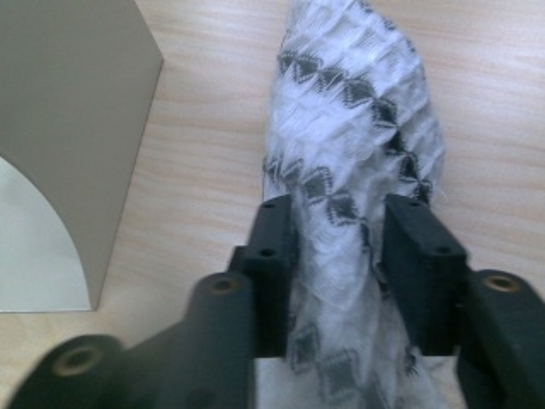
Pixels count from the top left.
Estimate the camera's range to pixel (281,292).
approximately 2.9 inches
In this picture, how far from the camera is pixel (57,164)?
approximately 4.8 inches
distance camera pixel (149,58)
approximately 7.3 inches
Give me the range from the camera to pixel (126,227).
approximately 6.2 inches
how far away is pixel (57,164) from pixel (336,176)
approximately 3.6 inches
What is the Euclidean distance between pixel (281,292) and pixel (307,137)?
approximately 1.7 inches
